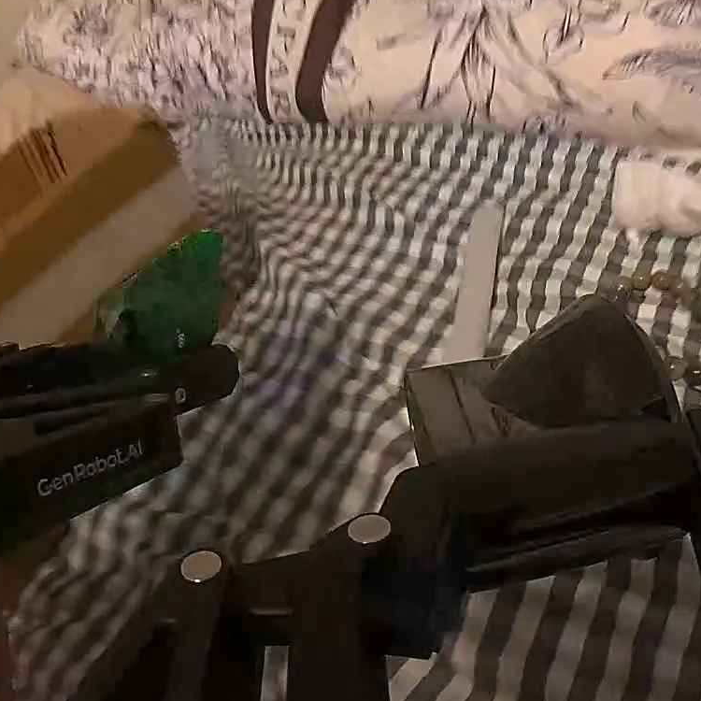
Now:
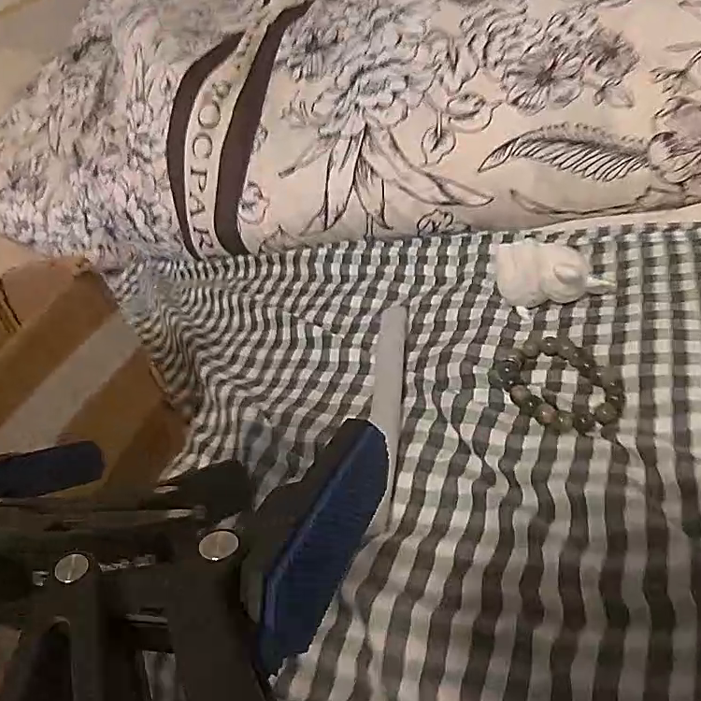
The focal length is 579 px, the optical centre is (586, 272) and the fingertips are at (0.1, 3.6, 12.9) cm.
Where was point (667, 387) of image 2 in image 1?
out of view
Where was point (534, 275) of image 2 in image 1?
[655, 201]
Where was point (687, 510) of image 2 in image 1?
out of view
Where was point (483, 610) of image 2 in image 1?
[569, 572]
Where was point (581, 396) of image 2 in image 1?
[692, 342]
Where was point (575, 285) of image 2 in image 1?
[698, 220]
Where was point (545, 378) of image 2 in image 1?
[654, 315]
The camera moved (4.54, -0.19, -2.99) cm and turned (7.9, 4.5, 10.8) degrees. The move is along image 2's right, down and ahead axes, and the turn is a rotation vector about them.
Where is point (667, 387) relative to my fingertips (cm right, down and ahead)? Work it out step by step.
Match in image 1: out of view, so can't triangulate
Depth ~ 31.5 cm
Right of the camera ~ 4.5 cm
Down from the camera ~ 6.4 cm
From the fingertips = (right, down, depth) - fingertips = (4.5, 6.4, 31.5) - (0.1, 3.6, 12.9) = (4.4, 2.8, 18.6) cm
If I closed now, would that point be between the fingertips? no
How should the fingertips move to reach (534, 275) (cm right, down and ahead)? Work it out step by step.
Match in image 1: (655, 201)
Lens distortion: small
With the camera's turn undone = (655, 201) rotated by (-7.9, -4.5, -10.8) degrees = (602, 274)
Shift in x = 602 - 534 = 68 px
Pixels from centre = 602 - 586 = 16 px
Depth = (focal length * move right - pixels from centre * move ahead) / shift = (579 * 4.54 - 16 * (-2.99)) / 68 = (2628.66 - (-47.84)) / 68 = 2676.5 / 68 = 39.4 cm
Right of the camera = (x - centre x) * depth / focal length = (534 - 586) * 39.4 / 579 = -3.5 cm
Down from the camera = (y - centre y) * depth / focal length = (275 - 272) * 39.4 / 579 = 0.2 cm
From the fingertips = (right, down, depth) - fingertips = (-3.5, 0.2, 39.4) - (0.1, 3.6, 12.9) = (-3.6, -3.4, 26.5) cm
If I closed now, would that point be between the fingertips? no
